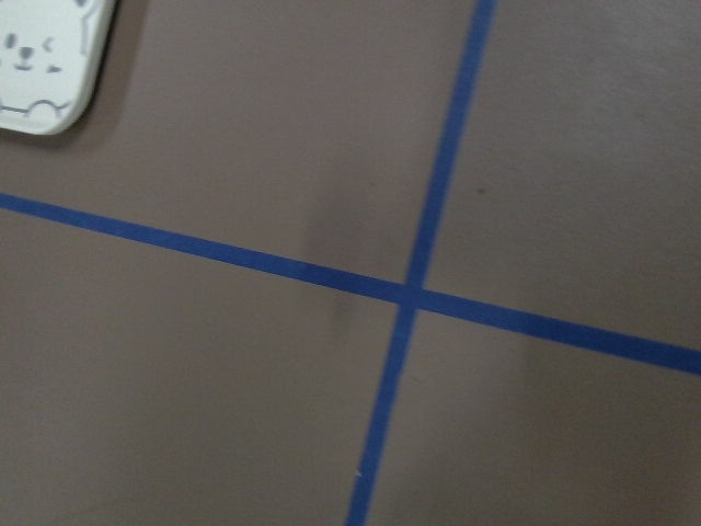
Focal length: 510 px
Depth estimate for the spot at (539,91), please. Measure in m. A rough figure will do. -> approx. 0.24 m
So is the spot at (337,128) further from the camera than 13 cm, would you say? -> yep
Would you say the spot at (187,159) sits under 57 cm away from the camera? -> yep
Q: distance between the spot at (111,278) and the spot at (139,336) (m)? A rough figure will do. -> approx. 0.04 m
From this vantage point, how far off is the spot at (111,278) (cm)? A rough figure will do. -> approx. 31 cm
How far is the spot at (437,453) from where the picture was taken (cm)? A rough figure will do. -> approx. 24 cm
